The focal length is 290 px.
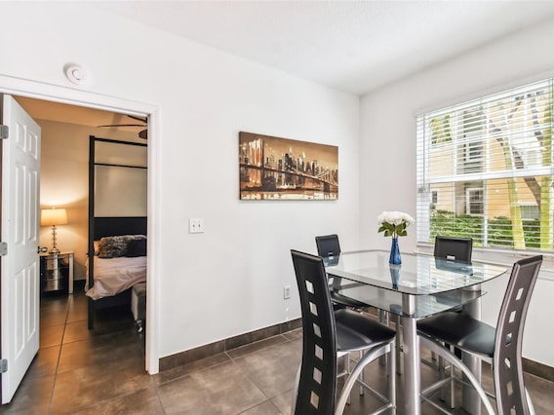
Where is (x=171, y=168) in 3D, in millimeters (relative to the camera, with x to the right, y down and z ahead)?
(-848, -317, 2364)

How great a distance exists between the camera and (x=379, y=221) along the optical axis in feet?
7.05

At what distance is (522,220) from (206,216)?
2.57 metres

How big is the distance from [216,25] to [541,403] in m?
3.46

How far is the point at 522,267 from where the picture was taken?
1.32 meters

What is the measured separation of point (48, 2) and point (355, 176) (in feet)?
10.3

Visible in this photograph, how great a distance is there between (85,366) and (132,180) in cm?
308

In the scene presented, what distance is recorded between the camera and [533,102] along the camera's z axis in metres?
2.25

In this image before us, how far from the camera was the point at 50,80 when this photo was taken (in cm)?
194

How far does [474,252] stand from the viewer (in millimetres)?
2601

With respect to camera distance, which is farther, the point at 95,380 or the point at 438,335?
the point at 95,380

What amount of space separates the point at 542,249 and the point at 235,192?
8.17 ft

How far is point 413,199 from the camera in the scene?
3.10 m

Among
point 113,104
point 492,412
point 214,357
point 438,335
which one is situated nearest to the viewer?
point 492,412

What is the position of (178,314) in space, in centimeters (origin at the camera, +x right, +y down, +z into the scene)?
(-81, 87, 240)

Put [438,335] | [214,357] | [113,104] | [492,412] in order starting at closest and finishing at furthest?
1. [492,412]
2. [438,335]
3. [113,104]
4. [214,357]

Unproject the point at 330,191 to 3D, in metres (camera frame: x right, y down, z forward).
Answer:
(0.61, -0.18, 3.36)

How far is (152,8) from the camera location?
2052 mm

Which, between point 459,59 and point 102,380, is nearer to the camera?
point 102,380

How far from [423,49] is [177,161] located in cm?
233

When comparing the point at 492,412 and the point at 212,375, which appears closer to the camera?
the point at 492,412

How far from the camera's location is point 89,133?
4.96 metres

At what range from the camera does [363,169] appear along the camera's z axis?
3635 mm
